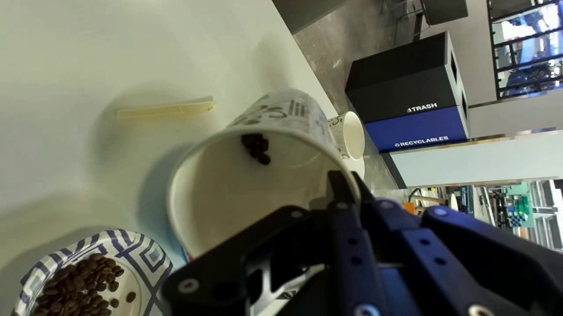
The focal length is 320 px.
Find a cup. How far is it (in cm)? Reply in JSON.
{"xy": [346, 127], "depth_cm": 57.0}
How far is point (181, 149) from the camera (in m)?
0.414
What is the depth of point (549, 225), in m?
4.326
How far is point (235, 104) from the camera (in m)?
0.501
